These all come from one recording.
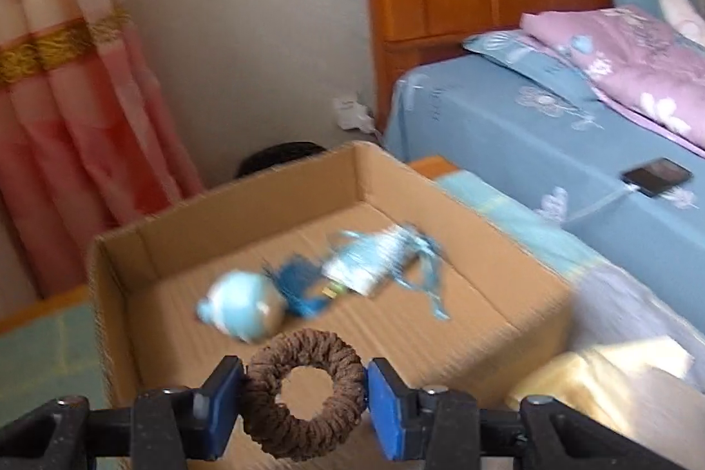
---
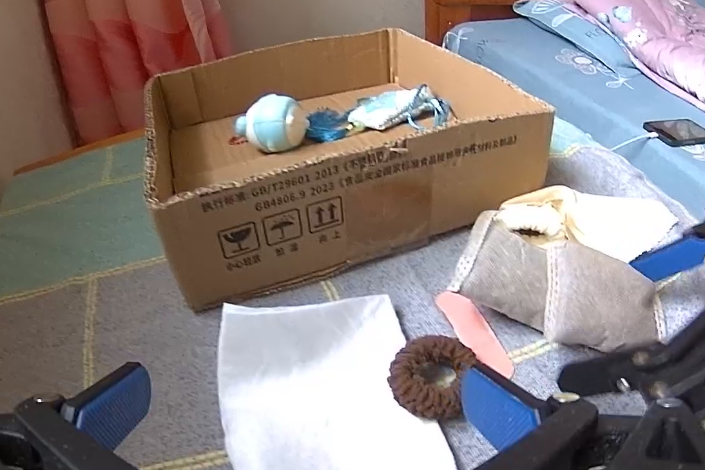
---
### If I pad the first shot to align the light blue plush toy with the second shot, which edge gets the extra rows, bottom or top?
Bottom.

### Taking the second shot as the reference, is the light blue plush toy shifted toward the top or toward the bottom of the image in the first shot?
Toward the bottom.

